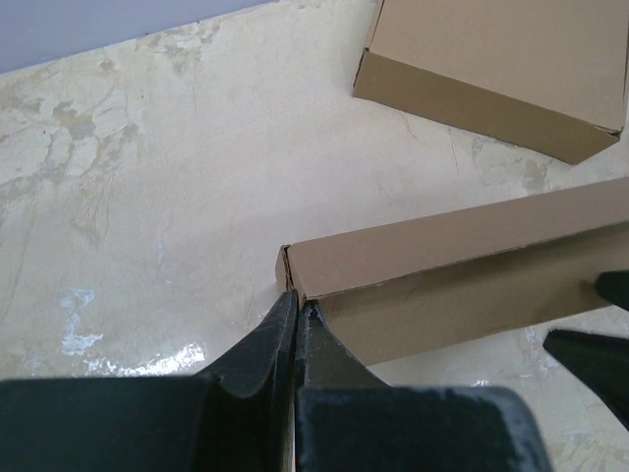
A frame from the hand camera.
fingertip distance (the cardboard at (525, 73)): 35.2 cm
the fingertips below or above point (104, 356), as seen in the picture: above
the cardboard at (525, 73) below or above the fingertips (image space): above
